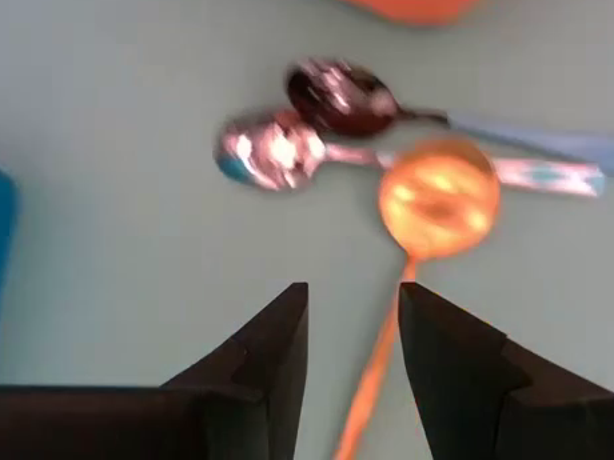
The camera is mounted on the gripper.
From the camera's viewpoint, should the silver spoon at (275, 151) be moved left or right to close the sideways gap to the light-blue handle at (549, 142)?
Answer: right
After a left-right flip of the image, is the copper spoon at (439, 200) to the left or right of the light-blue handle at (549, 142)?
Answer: right
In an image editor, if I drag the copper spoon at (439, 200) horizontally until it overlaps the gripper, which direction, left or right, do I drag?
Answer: left
